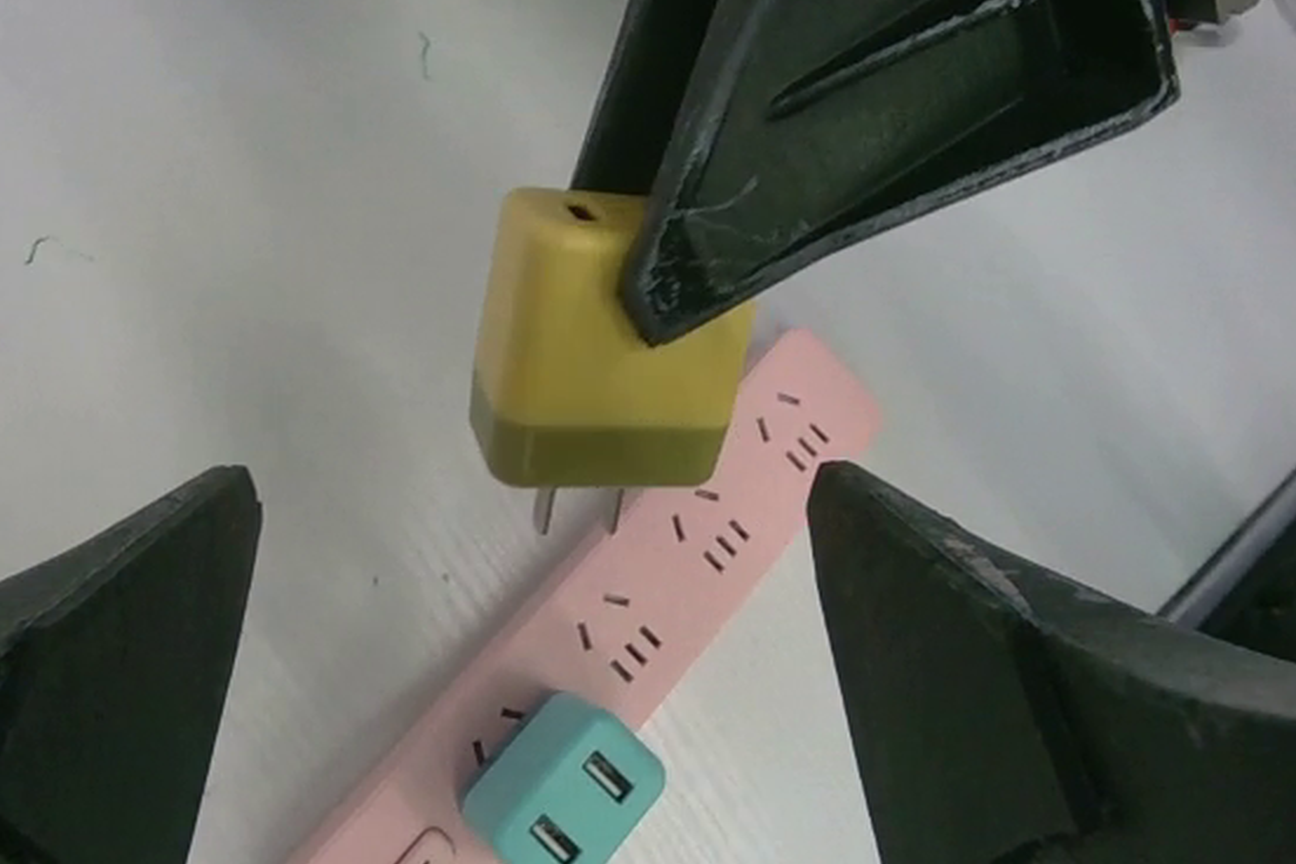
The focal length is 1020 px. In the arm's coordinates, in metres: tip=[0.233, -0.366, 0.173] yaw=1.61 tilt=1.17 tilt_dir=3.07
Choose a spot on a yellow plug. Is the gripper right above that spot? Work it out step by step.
Yellow plug: at (602, 346)
Where the gripper would land: (510, 500)
Error right in the image ≈ 0.011 m
Error up in the image ≈ 0.022 m
Image right, in the arm's axes = (cos(yaw), sin(yaw)) = (cos(1.61), sin(1.61)) = (-0.039, 0.999)
Image up, in the arm's axes = (-sin(yaw), cos(yaw)) = (-0.999, -0.039)
Move = error right × image right + error up × image up = 0.011 × (-0.039, 0.999) + 0.022 × (-0.999, -0.039) = (-0.022, 0.010) m
New position = tip + move = (0.233, -0.366) + (-0.022, 0.010) = (0.211, -0.356) m
Length of the move = √((-0.022)² + 0.010²) = 0.024 m
Lined up (within 0.02 m)? 0.024 ≥ 0.02, so no
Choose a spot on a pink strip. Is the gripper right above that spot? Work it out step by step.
Pink strip: at (757, 475)
Where the gripper would land: (510, 500)
Error right in the image ≈ 0.104 m
Error up in the image ≈ 0.026 m
Image right, in the arm's axes = (cos(yaw), sin(yaw)) = (cos(1.61), sin(1.61)) = (-0.039, 0.999)
Image up, in the arm's axes = (-sin(yaw), cos(yaw)) = (-0.999, -0.039)
Move = error right × image right + error up × image up = 0.104 × (-0.039, 0.999) + 0.026 × (-0.999, -0.039) = (-0.030, 0.103) m
New position = tip + move = (0.233, -0.366) + (-0.030, 0.103) = (0.203, -0.263) m
Length of the move = √((-0.030)² + 0.103²) = 0.107 m
Lined up (within 0.02 m)? 0.107 ≥ 0.02, so no
